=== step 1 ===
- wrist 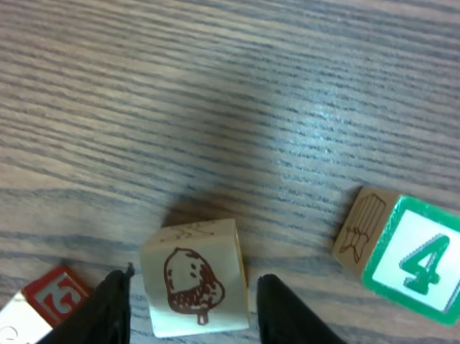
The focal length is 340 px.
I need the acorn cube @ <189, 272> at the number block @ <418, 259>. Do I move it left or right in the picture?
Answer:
right
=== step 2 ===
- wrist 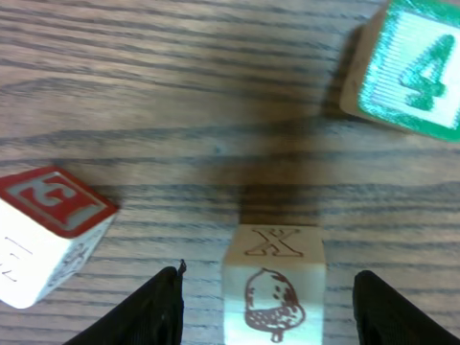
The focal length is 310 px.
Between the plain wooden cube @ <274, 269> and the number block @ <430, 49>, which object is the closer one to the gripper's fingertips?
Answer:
plain wooden cube
